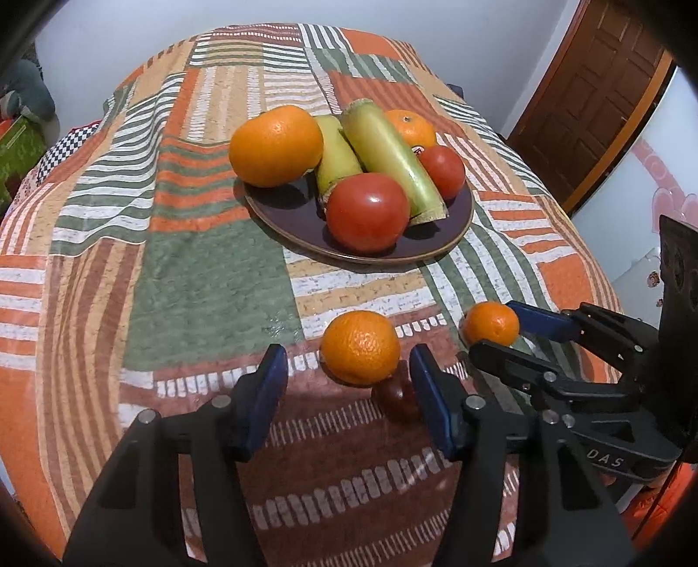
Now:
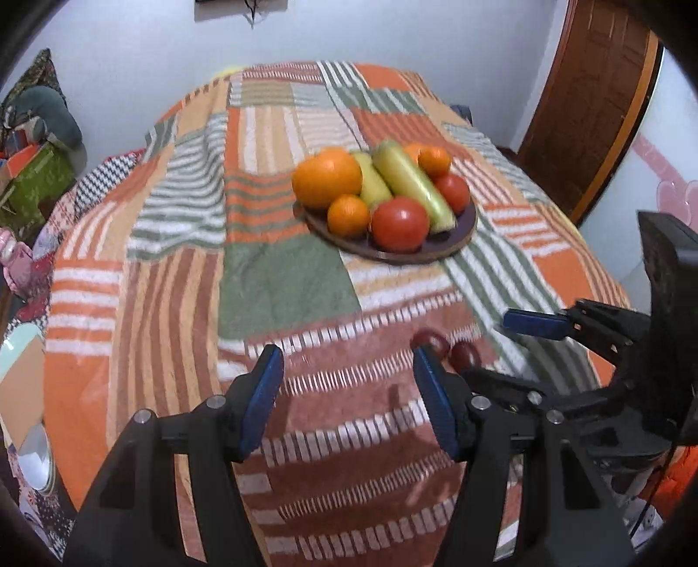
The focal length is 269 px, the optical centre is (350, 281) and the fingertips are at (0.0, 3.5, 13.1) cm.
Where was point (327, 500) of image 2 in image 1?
out of view
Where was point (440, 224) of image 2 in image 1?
[425, 212]
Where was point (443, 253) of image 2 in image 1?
[426, 255]
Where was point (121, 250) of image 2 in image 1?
[46, 243]
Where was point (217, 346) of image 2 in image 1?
[119, 378]
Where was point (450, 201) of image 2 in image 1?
[439, 183]
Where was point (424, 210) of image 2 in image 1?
[403, 191]
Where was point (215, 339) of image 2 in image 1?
[118, 369]
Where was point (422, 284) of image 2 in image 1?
[394, 300]
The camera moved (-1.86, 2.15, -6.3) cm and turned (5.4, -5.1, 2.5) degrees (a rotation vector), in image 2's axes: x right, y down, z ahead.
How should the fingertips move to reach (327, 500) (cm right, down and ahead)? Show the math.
Same point in image 1: out of view, so can't triangulate
Depth by eye ≈ 11.1 cm
Right of the camera ≈ -1.3 cm
Down from the camera ≈ 12.1 cm
Offset = (right, down, depth) - fingertips = (-1.3, 12.1, 11.1) - (0.0, 3.5, 13.1) = (-1.3, 8.6, -2.0) cm
Would the fingertips close on that exact spot? no
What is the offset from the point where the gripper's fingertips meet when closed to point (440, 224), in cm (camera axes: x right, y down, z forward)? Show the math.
Same point in image 1: (425, 212)
Lens distortion: small
Without the rotation = (425, 212) rotated by (-5.4, 5.1, -2.5) degrees = (447, 233)
Shift in y = 233 - 224 = 9 px, too small to triangulate
Depth by eye ≈ 22.9 cm
Right of the camera ≈ 8.1 cm
Down from the camera ≈ -5.1 cm
Offset = (right, down, depth) - fingertips = (8.1, -5.1, 22.9) - (0.0, 3.5, 13.1) = (8.1, -8.6, 9.8) cm
Would the fingertips close on that exact spot? no
